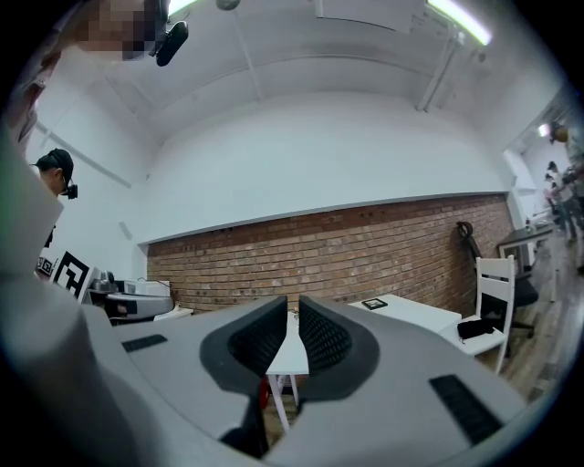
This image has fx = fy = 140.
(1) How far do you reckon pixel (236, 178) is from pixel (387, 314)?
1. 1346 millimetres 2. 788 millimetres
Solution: 1. 1346 millimetres
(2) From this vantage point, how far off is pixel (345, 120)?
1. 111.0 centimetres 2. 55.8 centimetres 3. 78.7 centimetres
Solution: 1. 111.0 centimetres
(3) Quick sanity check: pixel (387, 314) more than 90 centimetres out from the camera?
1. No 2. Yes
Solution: 1. No
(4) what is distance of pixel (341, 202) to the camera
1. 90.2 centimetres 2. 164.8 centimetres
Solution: 1. 90.2 centimetres
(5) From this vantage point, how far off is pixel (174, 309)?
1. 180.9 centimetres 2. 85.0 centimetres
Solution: 2. 85.0 centimetres
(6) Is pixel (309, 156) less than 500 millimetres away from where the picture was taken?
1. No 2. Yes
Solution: 1. No
